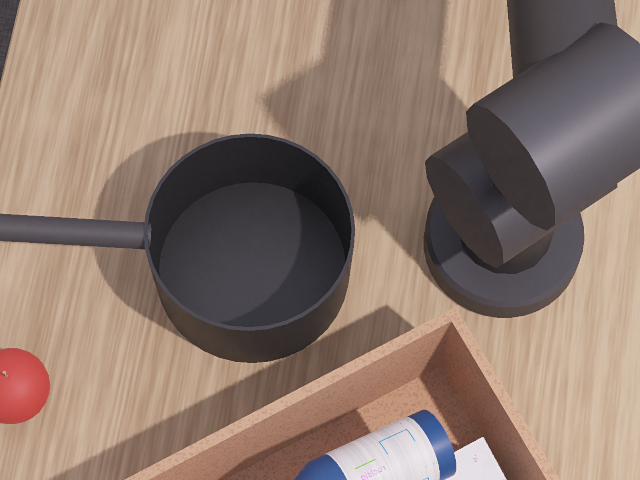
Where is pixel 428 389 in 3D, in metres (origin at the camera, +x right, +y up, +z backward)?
(0.090, -0.124, -1.536)

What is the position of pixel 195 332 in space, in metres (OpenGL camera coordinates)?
(-0.101, -0.075, -1.507)

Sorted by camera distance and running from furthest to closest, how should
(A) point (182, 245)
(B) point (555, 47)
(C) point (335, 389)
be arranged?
(A) point (182, 245) > (C) point (335, 389) > (B) point (555, 47)

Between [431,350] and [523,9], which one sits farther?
[431,350]

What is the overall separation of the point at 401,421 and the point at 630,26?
0.475 metres

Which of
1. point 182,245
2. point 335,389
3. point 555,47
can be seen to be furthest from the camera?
point 182,245

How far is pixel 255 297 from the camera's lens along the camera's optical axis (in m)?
1.562

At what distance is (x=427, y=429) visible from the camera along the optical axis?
1.383m

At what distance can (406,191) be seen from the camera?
1.602 meters

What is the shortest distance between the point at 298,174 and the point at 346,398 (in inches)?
8.01

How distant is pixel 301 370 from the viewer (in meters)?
1.544

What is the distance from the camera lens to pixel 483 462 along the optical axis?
4.696 feet

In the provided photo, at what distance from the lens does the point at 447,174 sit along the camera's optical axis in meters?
1.410

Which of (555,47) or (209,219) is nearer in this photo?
(555,47)

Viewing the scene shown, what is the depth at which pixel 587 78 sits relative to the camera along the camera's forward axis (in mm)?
1245

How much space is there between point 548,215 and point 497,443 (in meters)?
0.287

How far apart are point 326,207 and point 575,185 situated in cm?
37.0

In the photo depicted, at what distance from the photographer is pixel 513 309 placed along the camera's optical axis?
1.537 metres

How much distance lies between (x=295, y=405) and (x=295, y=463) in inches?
4.38

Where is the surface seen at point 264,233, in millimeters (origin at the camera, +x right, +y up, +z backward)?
(-47, 6, -1583)

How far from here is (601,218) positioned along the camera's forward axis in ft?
5.231

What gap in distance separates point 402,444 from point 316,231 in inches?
10.68
